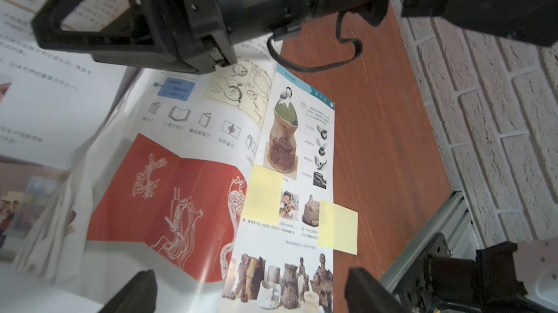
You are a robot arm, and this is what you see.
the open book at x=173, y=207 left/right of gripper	left
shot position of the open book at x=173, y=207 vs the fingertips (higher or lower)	higher
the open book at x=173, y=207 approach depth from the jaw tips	5.0 centimeters
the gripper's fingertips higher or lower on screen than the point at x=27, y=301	higher
